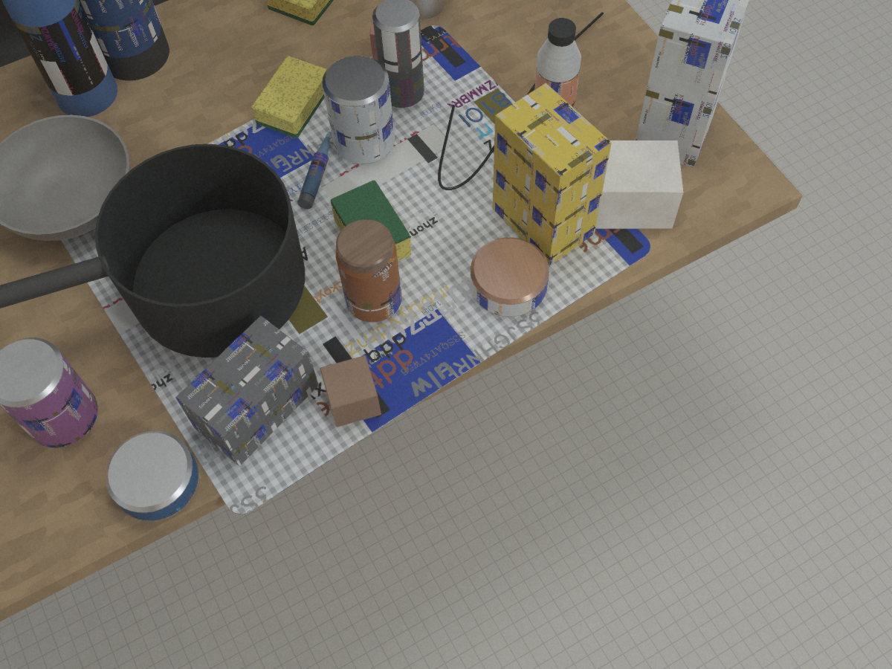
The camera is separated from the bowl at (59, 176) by 3.9ft.
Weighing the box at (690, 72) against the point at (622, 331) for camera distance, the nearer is the box at (690, 72).
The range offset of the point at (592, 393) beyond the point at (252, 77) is 1.5ft.
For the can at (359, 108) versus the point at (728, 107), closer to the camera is the can at (359, 108).
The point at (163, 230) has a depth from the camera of 3.8ft.
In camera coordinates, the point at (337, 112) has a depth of 3.7ft.
